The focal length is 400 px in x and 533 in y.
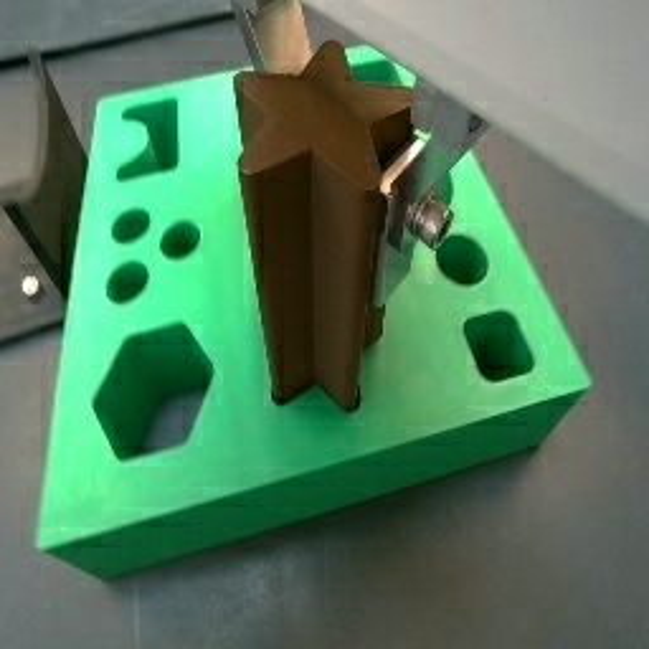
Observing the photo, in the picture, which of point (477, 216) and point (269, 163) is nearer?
point (269, 163)

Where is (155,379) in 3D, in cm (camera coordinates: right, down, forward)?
(-8.6, 2.2, 21.1)

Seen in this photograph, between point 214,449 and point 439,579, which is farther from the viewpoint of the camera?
point 439,579

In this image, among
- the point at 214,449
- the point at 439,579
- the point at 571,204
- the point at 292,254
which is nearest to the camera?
the point at 292,254

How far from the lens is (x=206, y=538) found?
0.583 ft

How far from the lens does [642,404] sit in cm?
21.7

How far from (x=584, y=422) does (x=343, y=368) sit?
0.153 metres

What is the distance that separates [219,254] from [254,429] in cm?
7.8

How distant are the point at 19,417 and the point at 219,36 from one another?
0.329 m

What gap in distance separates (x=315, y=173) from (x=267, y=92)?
29mm

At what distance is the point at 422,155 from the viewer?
0.345 ft

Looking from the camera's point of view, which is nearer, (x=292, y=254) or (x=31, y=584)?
(x=292, y=254)

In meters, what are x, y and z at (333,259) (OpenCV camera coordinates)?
(0.005, -0.015, 0.119)

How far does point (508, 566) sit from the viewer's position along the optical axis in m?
0.183

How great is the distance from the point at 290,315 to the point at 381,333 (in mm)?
57

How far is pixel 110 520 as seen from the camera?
0.487 ft

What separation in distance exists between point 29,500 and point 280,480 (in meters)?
0.145

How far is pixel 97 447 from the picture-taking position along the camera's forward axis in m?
0.162

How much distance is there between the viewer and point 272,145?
0.103m

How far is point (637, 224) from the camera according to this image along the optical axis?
10.90 inches

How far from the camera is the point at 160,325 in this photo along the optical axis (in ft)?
0.617

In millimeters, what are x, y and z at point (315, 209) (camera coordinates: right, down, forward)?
(0, -25, 114)

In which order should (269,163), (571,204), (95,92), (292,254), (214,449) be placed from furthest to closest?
(95,92) → (571,204) → (214,449) → (292,254) → (269,163)
